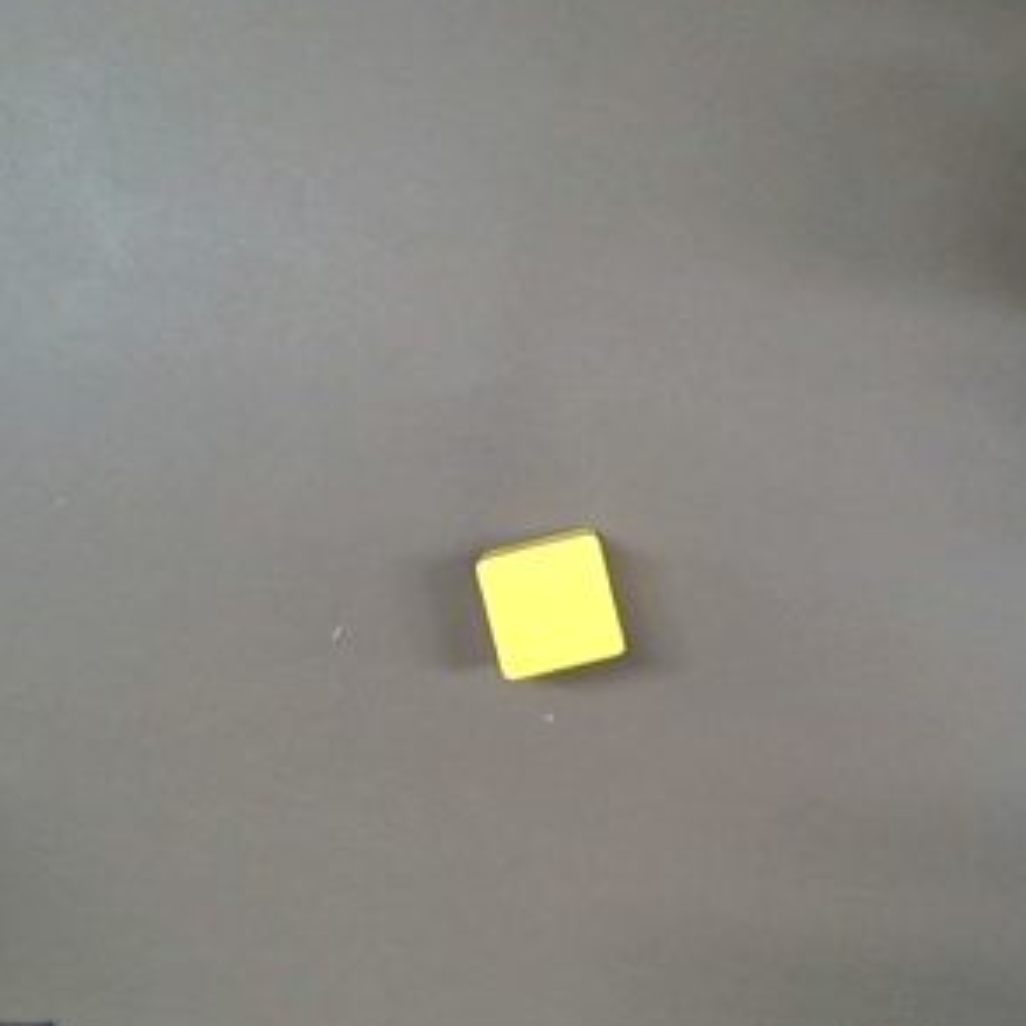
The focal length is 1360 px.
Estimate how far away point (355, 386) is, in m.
0.58
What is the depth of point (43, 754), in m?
0.59
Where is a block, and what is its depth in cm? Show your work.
Location: (555, 607)
Edges: (535, 540), (566, 674)
Size in pixels = sqrt((566 - 535)**2 + (674 - 540)**2) = 138 px
True size ~ 5.4 cm
Depth = focal length * true size / size in pixels = 1360 * 5.4 / 138 = 53.2 cm
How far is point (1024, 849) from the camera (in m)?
0.59
